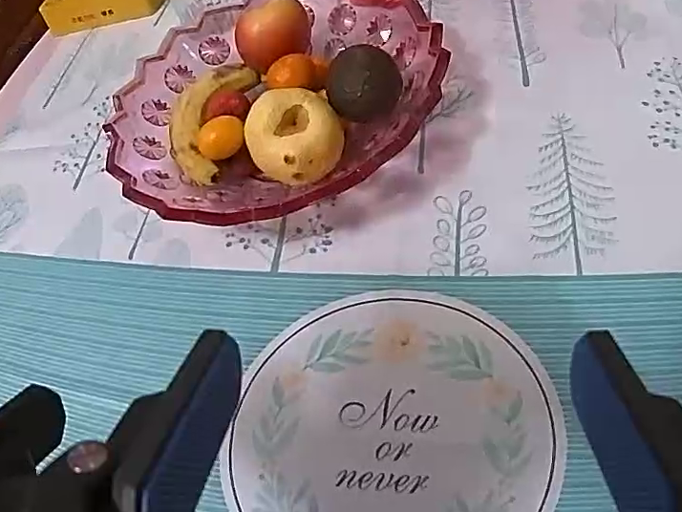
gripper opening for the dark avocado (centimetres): 5
